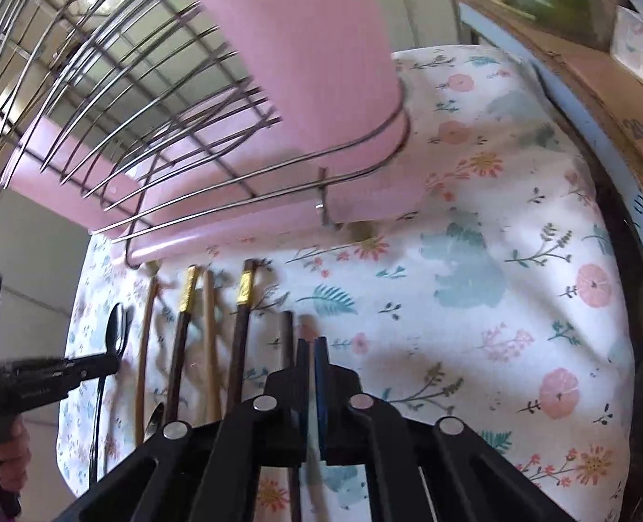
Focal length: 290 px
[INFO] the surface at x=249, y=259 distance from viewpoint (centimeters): 18.1
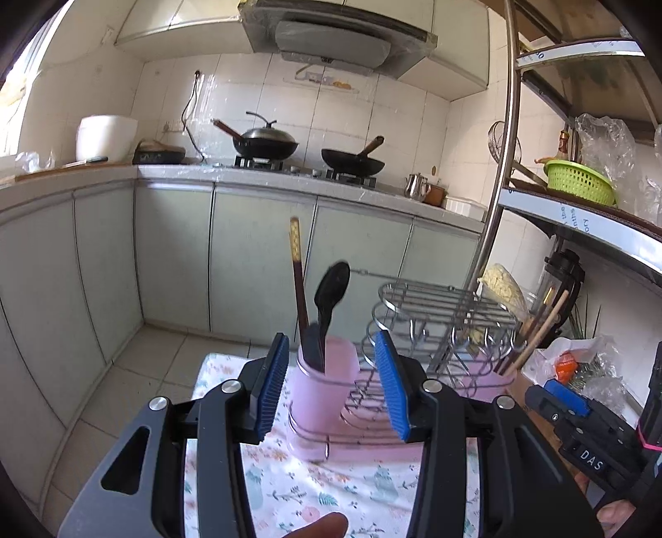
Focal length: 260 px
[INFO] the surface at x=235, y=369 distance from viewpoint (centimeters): 38.2
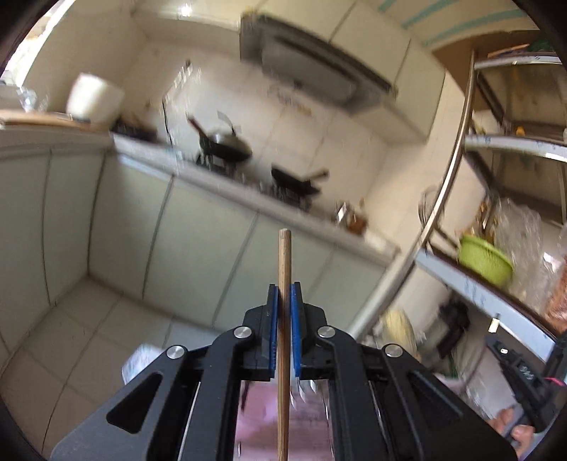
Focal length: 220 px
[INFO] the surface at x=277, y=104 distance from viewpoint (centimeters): 127.6
